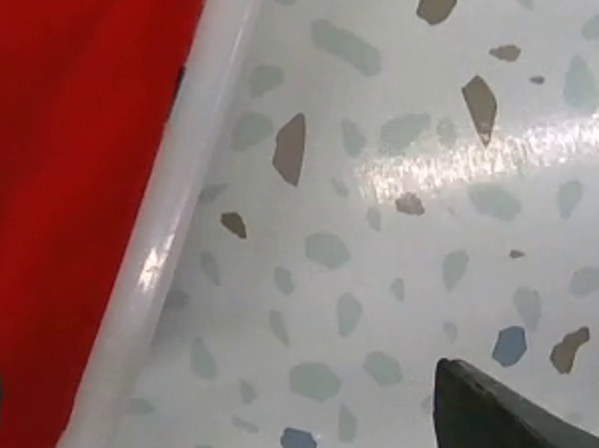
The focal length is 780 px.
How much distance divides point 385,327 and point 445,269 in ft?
0.105

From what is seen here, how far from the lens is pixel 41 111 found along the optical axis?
0.586ft

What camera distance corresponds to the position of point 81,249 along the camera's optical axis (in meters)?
0.186

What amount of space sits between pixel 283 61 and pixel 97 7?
0.134 metres

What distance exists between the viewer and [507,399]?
0.120 m

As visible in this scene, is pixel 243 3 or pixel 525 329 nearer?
pixel 243 3

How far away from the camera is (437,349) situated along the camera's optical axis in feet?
0.986

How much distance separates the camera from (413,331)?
0.301 m

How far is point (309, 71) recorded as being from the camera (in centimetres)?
30.6

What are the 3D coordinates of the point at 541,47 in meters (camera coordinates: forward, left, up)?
(0.304, -0.092, 0.067)

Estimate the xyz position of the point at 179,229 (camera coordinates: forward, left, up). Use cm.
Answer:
(20.0, 3.1, -0.1)

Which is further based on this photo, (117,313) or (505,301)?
(505,301)

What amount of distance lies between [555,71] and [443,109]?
4.5cm

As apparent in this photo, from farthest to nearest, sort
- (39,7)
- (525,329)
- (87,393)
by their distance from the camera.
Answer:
(525,329), (87,393), (39,7)

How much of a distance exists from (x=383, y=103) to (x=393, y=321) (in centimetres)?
8.4

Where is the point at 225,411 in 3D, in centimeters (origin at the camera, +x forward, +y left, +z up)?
(30.2, 2.9, -7.3)

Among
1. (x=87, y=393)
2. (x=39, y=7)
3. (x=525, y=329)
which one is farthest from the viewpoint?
(x=525, y=329)

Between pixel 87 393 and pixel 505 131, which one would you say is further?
pixel 505 131

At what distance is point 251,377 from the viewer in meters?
0.302

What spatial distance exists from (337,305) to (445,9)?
122 mm

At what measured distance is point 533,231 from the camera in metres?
0.301

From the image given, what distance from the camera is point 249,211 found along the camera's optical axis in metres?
0.305

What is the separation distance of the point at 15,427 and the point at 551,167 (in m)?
0.215
